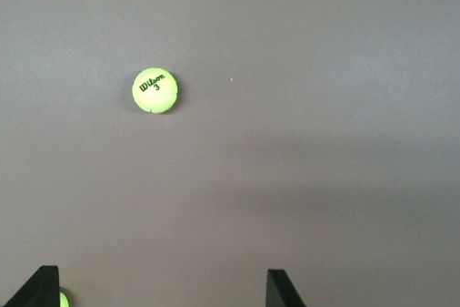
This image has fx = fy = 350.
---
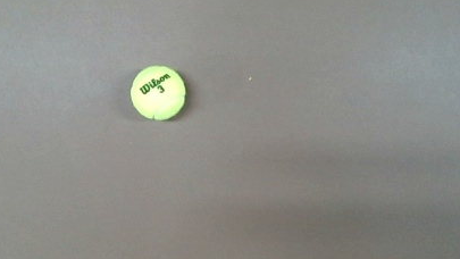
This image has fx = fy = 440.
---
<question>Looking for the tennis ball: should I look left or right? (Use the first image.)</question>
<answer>left</answer>
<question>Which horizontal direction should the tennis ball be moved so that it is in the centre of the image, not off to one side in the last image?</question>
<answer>right</answer>
